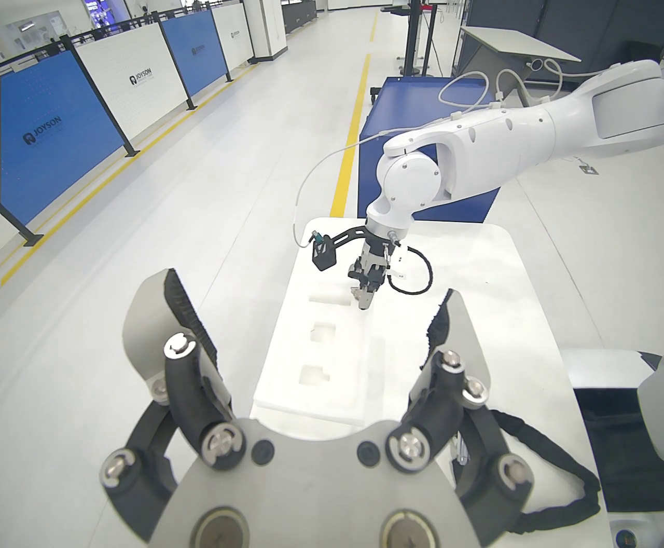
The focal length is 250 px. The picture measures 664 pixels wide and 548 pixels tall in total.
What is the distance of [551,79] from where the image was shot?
2.96m

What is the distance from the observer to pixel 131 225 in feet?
6.28

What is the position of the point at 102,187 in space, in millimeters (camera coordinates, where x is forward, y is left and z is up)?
(2393, 2184, 923)

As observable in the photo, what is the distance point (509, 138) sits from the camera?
295 mm

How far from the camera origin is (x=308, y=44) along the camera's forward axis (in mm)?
5709

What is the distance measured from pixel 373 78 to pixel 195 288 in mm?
4048

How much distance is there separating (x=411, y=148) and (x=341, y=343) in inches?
14.26

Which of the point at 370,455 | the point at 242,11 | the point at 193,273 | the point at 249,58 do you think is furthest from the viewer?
the point at 249,58

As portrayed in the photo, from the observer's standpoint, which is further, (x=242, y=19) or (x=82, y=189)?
(x=242, y=19)

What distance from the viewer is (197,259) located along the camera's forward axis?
160.7 cm

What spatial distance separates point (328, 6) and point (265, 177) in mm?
8222

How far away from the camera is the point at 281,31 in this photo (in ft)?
16.37

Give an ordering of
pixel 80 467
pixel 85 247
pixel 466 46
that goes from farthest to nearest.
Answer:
pixel 466 46 > pixel 85 247 > pixel 80 467

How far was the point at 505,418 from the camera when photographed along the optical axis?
1.303ft

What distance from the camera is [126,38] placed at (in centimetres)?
245.1

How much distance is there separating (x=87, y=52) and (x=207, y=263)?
2.66 meters

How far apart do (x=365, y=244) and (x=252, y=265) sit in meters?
1.19

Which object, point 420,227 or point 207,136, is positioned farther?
point 207,136

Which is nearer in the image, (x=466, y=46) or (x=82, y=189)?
(x=82, y=189)

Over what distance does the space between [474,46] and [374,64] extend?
1.93 metres

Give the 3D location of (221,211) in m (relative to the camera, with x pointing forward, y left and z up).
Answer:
(1.909, 0.750, 0.517)

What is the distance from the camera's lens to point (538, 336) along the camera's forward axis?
0.50 m

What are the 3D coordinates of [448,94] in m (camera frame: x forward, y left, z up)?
(0.879, -0.483, 0.681)
